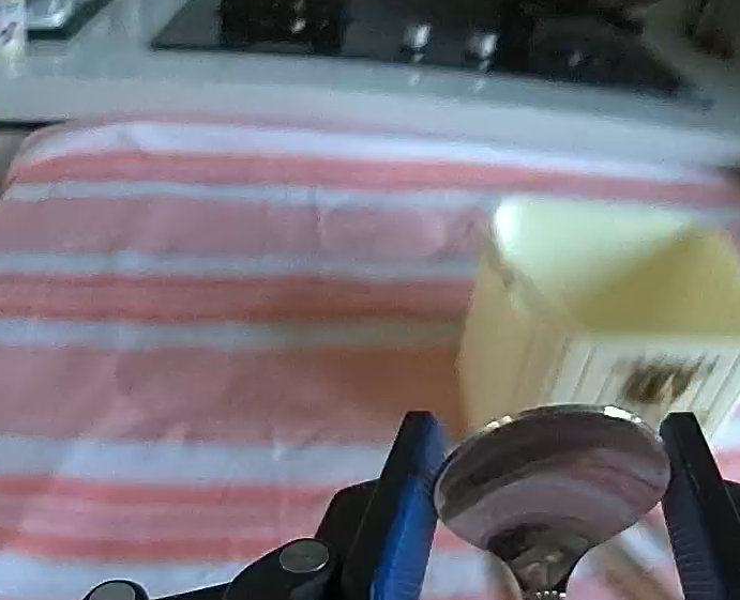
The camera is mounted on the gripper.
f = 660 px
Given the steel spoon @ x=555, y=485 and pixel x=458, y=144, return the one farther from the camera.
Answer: pixel x=458, y=144
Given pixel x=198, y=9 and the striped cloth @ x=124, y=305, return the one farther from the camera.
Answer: pixel x=198, y=9
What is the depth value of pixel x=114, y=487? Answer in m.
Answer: around 0.356 m
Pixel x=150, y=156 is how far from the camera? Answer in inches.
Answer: around 24.9 in
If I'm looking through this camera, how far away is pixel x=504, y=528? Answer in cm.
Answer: around 10.7 cm
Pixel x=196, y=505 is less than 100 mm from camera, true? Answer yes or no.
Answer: no
